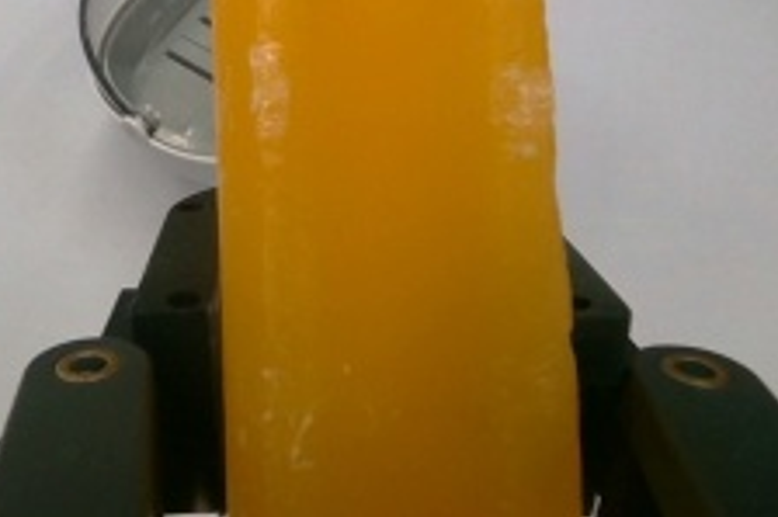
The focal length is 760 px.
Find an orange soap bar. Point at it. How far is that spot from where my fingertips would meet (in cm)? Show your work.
Where the fingertips would meet: pixel (332, 238), depth: about 10.8 cm
Orange soap bar: pixel (397, 366), depth: about 7.4 cm
Forward = object depth - fingertip depth = 7.4 - 10.8 = -3.4 cm
Right of the fingertips: about 0.5 cm
Down from the fingertips: about 1.4 cm
Total distance = sqrt(forward^2 + right^2 + down^2) = sqrt((-3.4)^2 + 0.5^2 + 1.4^2) = 3.7 cm
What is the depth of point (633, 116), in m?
0.26
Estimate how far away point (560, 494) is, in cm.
7.4
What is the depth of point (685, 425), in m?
0.07
